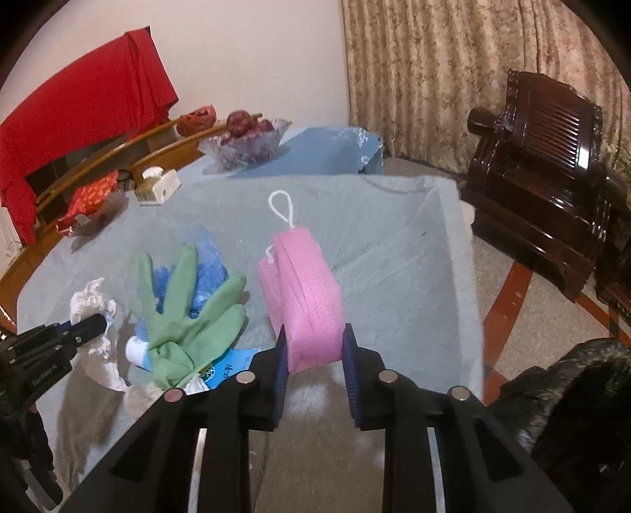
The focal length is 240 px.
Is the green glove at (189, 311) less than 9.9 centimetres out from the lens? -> no
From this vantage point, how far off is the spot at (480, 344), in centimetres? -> The spot at (480, 344) sits about 14.2 centimetres away.
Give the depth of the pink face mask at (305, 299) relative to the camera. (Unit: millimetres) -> Maybe 113 millimetres.
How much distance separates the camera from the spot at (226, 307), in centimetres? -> Depth: 19.5 centimetres.
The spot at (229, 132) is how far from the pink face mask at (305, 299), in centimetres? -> About 68.6 centimetres apart.
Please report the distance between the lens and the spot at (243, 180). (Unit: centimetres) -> Around 44.0 centimetres.
